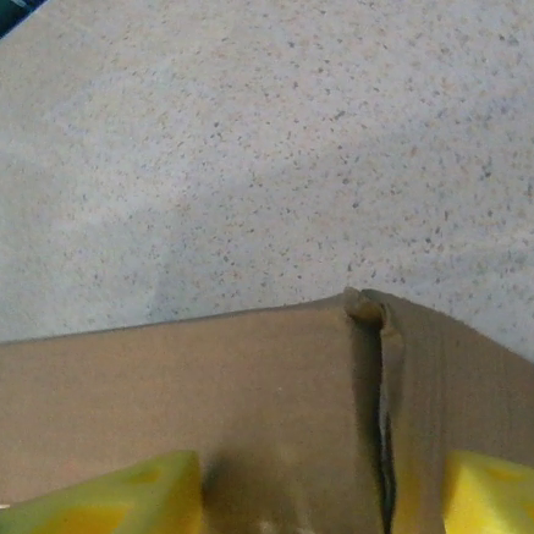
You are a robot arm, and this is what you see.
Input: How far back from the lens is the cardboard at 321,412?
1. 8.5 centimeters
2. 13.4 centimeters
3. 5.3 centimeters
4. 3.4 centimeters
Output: 1.
